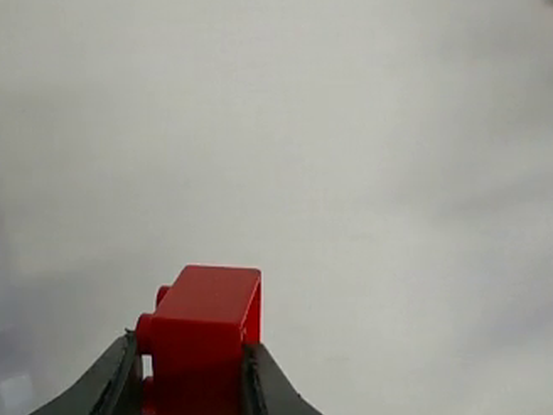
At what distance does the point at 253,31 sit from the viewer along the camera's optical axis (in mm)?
351

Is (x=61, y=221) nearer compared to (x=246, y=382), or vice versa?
(x=246, y=382)

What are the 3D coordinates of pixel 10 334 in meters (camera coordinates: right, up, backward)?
(-0.116, -0.055, -0.276)

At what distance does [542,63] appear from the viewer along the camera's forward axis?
19.39 inches

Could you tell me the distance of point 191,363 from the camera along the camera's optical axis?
13.6 centimetres

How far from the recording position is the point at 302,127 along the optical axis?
0.371 metres

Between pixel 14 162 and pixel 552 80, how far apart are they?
387 mm

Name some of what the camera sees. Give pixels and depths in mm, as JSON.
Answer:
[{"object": "red lego", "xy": [208, 323], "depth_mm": 133}]

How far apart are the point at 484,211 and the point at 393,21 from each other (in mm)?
144

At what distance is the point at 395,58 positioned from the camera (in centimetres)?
41.0

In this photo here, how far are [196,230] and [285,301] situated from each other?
7.0 centimetres

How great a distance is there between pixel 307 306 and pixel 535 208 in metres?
0.213

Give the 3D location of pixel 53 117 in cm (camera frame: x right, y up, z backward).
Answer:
(-9.9, 4.0, -29.0)

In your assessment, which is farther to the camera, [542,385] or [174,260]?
[542,385]

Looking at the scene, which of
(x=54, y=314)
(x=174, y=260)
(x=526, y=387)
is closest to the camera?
(x=54, y=314)

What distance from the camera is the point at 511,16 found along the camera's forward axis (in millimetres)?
472

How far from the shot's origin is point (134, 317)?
1.028 feet

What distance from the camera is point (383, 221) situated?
409 millimetres
